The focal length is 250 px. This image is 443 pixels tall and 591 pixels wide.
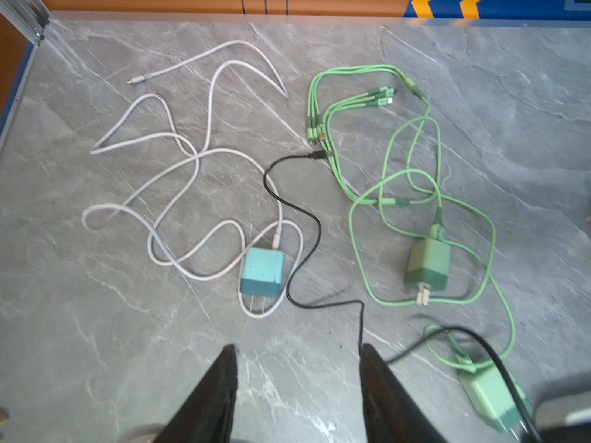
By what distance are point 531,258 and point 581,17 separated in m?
0.462

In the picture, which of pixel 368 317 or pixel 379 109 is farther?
pixel 379 109

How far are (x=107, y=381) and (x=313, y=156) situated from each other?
12.47 inches

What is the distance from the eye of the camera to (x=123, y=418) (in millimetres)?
244

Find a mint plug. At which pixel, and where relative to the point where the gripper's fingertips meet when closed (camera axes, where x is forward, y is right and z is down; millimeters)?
[490, 395], offset (134, 180, 103)

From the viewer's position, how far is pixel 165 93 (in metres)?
0.347

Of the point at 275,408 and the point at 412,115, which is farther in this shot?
the point at 412,115

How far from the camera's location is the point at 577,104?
14.01 inches

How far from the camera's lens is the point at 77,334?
26.4cm

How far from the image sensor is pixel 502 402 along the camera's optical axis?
0.228 meters

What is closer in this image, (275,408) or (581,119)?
(275,408)

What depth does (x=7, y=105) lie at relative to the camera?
13.95 inches

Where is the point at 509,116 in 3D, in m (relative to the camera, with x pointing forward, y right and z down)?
(0.348, 0.308, -0.142)

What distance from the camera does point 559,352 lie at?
265 millimetres

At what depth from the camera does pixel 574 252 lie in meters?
0.295

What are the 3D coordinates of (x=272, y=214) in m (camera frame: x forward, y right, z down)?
(0.303, -0.027, -0.009)

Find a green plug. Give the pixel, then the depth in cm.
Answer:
(427, 265), 24.7 cm

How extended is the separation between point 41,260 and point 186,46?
32.2 cm

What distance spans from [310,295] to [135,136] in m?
0.294
